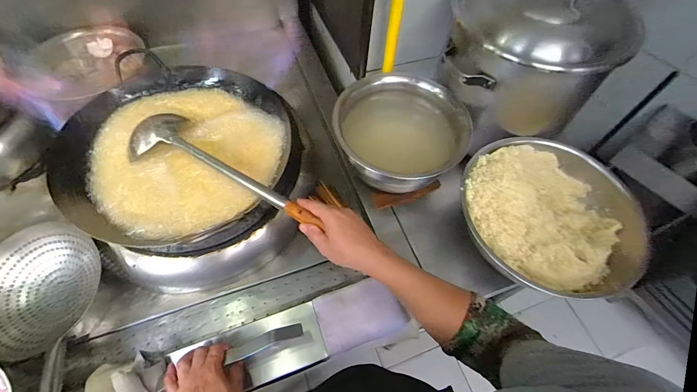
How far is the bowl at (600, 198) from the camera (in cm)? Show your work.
Opposite edges: (465, 218), (646, 218)
Physical size ≈ 36.9 cm
Apparent size = 646 - 465 = 181 px
Focal length ≈ 340 px
Distance from the camera = focal length · physical size / apparent size = 340 · 36.9 / 181 = 69.3 cm
